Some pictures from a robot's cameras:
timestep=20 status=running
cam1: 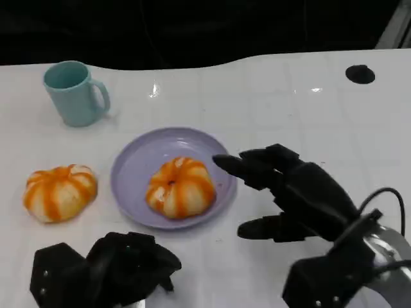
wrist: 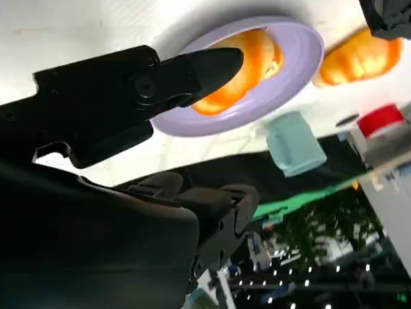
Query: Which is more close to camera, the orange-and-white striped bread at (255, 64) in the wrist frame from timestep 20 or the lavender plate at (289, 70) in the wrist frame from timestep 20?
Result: The orange-and-white striped bread.
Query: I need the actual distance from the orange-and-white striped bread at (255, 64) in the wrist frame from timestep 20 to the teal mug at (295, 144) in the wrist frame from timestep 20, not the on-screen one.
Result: About 25.9cm.
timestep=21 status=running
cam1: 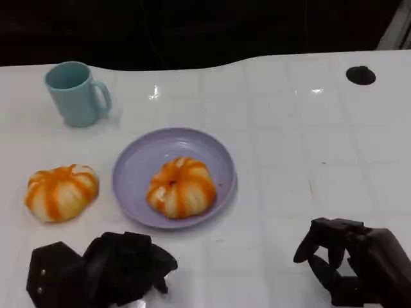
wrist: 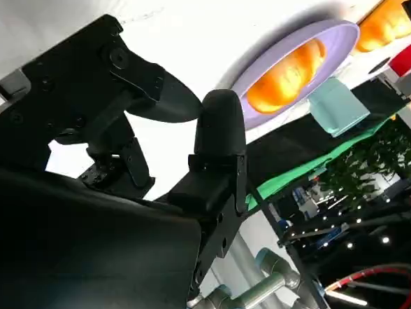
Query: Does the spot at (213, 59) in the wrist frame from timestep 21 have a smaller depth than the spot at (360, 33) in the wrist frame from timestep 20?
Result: Yes.
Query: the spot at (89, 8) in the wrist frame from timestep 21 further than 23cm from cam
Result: No.
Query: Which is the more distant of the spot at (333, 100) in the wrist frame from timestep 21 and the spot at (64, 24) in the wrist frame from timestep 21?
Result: The spot at (333, 100) in the wrist frame from timestep 21.
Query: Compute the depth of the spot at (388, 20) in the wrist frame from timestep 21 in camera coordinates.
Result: About 34.0cm.
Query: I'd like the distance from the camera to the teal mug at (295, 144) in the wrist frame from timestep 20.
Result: About 46.7cm.
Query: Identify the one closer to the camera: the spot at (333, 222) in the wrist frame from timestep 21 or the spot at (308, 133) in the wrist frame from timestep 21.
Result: The spot at (308, 133) in the wrist frame from timestep 21.
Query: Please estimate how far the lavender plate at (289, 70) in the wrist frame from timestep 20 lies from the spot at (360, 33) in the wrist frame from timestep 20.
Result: About 9.1cm.
